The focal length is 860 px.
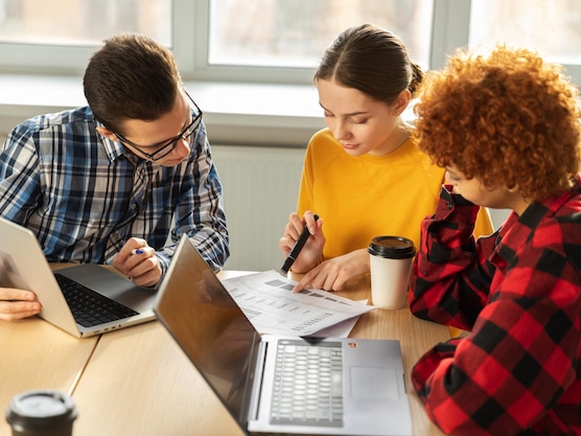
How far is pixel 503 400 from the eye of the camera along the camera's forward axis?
107 cm

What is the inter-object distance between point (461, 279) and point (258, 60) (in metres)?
1.67

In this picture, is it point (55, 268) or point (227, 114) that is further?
point (227, 114)

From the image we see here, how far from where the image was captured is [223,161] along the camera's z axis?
9.01 feet

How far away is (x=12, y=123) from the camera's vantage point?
8.94ft

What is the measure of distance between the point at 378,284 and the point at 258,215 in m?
1.32

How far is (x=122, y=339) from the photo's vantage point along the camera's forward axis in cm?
140

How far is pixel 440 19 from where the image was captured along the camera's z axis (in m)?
2.83

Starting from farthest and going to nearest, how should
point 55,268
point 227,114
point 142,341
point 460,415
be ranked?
point 227,114 → point 55,268 → point 142,341 → point 460,415

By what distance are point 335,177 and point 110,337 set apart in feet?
2.41

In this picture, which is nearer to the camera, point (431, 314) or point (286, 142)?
point (431, 314)

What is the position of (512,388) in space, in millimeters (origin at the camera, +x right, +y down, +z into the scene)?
(277, 212, 1064)

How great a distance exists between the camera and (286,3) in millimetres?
2899

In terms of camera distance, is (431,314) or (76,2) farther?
(76,2)

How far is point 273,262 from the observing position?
2.88 m

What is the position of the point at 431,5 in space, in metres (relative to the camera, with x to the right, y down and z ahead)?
(0.47, -0.71, 2.87)

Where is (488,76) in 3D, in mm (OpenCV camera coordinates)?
(267, -190, 1151)

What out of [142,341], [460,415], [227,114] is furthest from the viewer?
[227,114]

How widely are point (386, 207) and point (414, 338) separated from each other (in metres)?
0.53

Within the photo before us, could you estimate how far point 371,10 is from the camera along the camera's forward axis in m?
2.87

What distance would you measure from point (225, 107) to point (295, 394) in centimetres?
160

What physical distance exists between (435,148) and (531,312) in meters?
0.27

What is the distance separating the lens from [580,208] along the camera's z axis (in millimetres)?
1148
